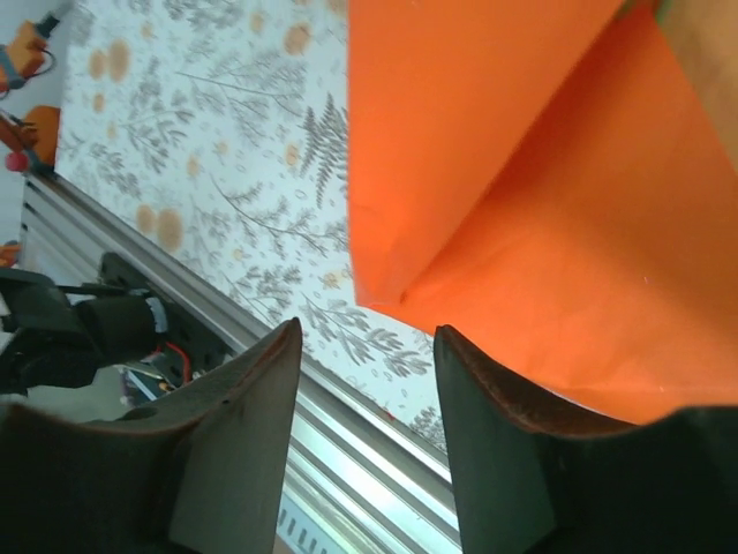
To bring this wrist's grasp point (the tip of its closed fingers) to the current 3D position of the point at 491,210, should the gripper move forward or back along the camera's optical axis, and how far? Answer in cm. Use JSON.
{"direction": "forward", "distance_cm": 9.2}

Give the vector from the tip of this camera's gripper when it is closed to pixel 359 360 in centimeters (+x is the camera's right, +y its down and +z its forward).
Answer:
(-0.7, 4.0, 16.7)

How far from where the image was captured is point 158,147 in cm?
42.2

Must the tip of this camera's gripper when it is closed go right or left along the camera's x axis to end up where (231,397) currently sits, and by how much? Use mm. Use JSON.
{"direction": "left", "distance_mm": 24}

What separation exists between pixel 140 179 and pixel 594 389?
0.429m

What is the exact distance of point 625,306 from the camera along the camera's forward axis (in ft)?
0.695

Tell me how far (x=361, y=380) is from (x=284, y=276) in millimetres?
99

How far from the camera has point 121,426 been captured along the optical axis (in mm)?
60

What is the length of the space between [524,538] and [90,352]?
38.0cm

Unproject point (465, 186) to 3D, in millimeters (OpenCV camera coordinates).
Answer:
(46, -44, 223)

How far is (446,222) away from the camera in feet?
0.759

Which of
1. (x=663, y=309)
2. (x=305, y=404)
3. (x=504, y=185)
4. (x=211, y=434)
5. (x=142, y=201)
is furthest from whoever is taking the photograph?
(x=142, y=201)

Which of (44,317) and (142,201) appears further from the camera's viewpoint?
(142,201)

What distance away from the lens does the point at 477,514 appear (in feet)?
0.286

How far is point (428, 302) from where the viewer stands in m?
0.276

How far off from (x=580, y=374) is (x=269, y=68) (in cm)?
29.5

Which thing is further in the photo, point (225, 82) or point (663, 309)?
point (225, 82)

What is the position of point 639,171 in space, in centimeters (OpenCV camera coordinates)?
(12.2, -4.7, 20.5)

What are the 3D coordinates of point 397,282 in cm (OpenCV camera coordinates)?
(1.5, 0.4, 26.1)

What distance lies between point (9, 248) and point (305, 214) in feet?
1.709

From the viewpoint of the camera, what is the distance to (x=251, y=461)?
0.089 meters

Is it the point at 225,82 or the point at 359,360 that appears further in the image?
the point at 225,82

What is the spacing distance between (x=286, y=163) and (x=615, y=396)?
25.9 cm

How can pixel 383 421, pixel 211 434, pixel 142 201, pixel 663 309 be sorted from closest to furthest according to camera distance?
pixel 211 434, pixel 663 309, pixel 383 421, pixel 142 201

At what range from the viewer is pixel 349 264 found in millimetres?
313

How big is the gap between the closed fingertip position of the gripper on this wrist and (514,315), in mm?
130

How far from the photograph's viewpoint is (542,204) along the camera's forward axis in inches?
9.01
